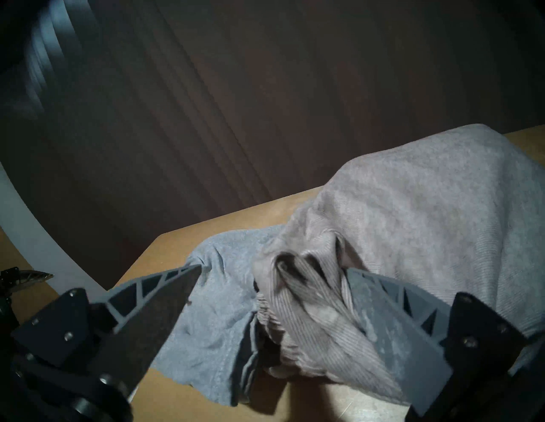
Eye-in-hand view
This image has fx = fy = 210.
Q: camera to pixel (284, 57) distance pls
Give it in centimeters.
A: Pixel (284, 57) sits about 67.2 cm away.
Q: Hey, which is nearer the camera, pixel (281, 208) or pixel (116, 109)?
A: Pixel (281, 208), it seems.
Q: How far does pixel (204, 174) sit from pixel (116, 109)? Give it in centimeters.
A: ~63.5 cm
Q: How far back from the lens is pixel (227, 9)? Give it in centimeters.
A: It's 61.6 cm away.
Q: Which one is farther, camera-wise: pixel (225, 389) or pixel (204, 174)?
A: It's pixel (204, 174).
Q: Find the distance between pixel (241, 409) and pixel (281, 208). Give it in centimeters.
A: They're about 27.7 cm apart.
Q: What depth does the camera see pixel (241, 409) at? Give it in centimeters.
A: 13.8 cm.
